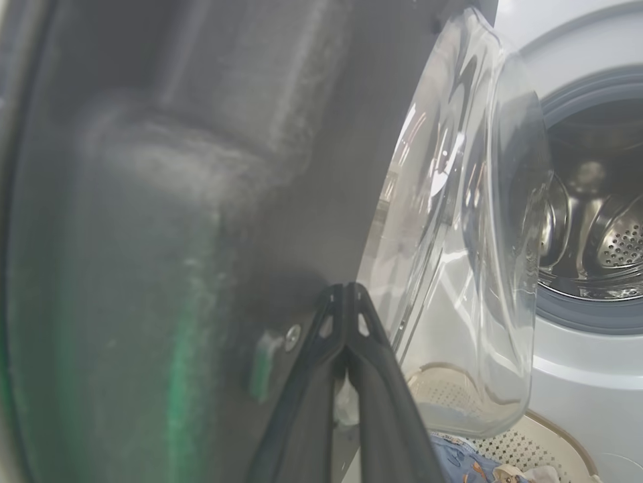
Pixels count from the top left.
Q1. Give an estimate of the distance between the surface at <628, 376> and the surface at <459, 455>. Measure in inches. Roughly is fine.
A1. 10 inches

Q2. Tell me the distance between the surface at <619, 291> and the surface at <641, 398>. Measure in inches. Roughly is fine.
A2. 6 inches

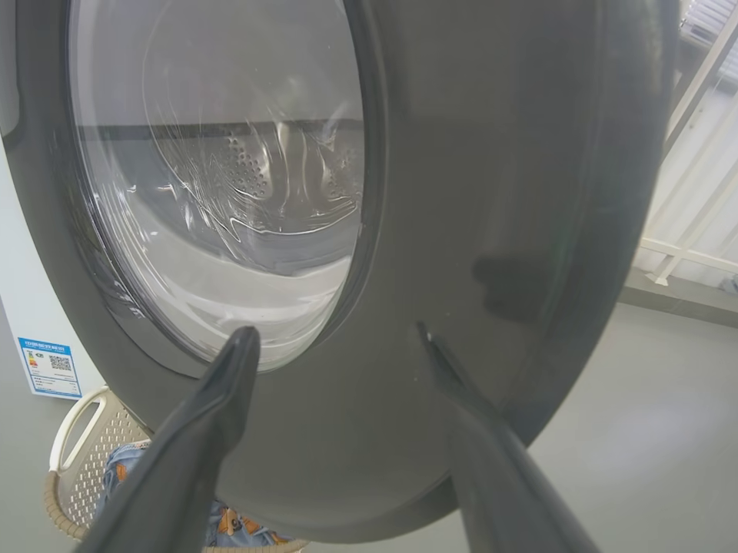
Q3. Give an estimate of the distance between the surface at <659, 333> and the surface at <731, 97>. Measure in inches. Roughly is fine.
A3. 28 inches

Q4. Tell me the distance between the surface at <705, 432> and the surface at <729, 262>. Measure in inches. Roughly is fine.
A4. 33 inches

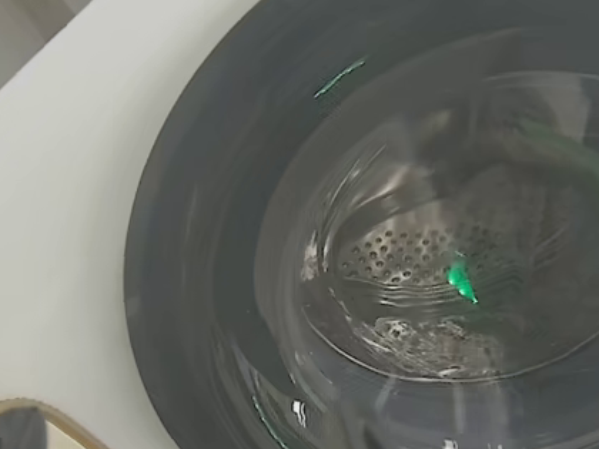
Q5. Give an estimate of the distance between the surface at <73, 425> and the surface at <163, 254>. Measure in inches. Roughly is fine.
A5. 8 inches

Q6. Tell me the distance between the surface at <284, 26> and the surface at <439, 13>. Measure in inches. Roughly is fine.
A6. 3 inches

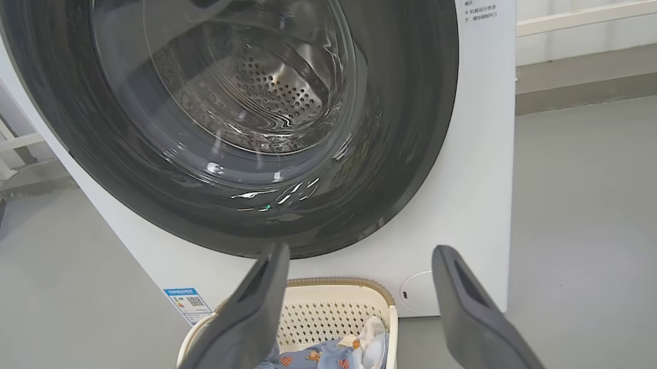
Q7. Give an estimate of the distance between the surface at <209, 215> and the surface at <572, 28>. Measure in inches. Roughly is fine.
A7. 47 inches

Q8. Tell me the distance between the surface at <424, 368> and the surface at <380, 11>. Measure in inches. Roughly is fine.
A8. 18 inches

